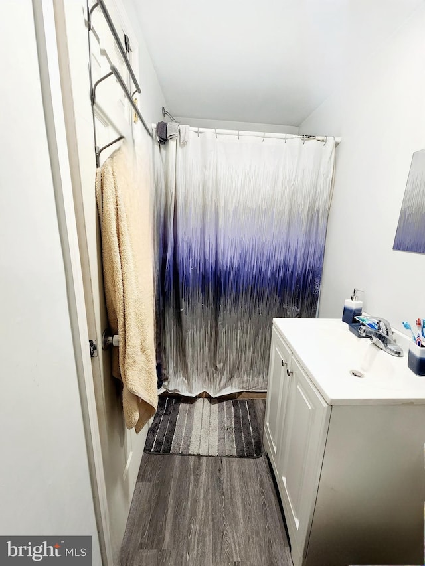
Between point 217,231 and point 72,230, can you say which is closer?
point 72,230

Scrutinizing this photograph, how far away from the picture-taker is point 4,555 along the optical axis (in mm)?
405

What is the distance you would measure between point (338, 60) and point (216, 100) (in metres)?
0.87

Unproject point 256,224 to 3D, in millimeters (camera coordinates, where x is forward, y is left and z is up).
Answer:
(1698, -316, 418)

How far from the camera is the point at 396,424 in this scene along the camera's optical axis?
0.79m

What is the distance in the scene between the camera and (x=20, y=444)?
0.43 metres

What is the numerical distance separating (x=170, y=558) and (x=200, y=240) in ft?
5.41

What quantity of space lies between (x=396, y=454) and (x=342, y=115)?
186cm

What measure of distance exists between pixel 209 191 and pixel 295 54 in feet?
2.91

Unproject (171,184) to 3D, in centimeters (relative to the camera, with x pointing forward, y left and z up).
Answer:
(160, 27, 66)

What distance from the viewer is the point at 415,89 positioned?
3.43ft

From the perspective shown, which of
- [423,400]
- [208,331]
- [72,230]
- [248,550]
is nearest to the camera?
[72,230]

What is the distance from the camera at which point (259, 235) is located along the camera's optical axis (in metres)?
1.72

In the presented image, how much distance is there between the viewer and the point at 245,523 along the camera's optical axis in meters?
1.17

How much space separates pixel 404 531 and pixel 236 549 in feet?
2.28

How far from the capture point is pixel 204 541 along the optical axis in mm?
1098

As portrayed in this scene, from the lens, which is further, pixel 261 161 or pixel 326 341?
pixel 261 161

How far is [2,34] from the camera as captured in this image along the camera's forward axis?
39 cm

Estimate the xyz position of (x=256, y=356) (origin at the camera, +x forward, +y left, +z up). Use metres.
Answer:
(1.93, -0.36, -0.60)

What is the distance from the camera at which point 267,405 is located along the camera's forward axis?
1.50 metres

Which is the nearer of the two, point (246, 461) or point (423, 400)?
point (423, 400)

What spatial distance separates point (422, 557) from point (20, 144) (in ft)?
6.30

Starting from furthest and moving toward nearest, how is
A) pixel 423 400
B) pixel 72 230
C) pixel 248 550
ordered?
pixel 248 550 > pixel 423 400 > pixel 72 230
